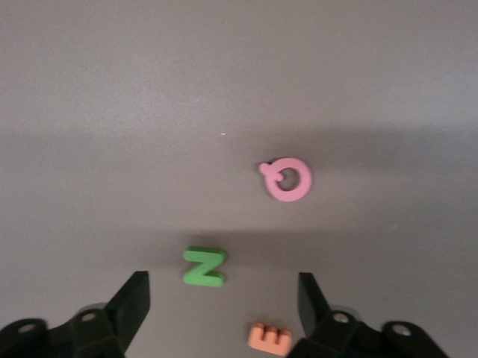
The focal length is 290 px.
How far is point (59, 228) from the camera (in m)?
0.243
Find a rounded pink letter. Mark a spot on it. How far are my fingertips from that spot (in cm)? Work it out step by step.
Where the fingertips would meet: at (223, 291), depth ≈ 16.4 cm
Rounded pink letter: at (271, 171), depth ≈ 21.2 cm
Forward = object depth − fingertip depth = 21.2 − 16.4 = 4.8 cm
Right of the fingertips ≈ 3.2 cm
Down from the fingertips ≈ -7.0 cm
Distance = √(forward² + right² + down²) = √(4.8² + 3.2² + (-7.0)²) = 9.1 cm
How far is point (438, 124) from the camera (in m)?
0.204
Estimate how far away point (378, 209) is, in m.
0.218
